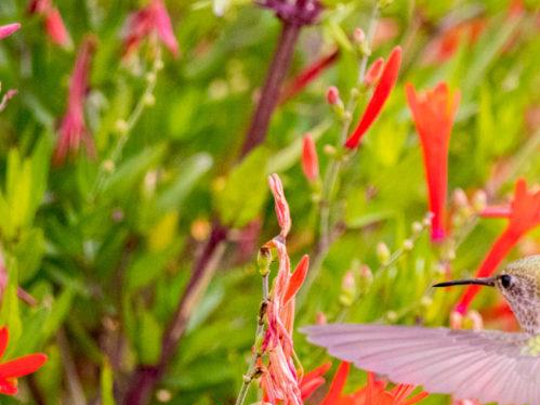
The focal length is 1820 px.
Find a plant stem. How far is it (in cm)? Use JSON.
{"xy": [218, 233], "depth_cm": 46.0}
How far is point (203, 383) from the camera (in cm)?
45.9
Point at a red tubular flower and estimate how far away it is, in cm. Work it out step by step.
Position in the image: (434, 144)
Edge pixels: (433, 89), (438, 239)
Apparent span = √((438 − 433)² + (239 − 89)²) = 150 px
True span ≈ 3.6 cm
Distance = focal length × true span / apparent span = 1820 × 3.6 / 150 = 43.7 cm
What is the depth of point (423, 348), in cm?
40.4
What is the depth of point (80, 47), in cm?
47.7
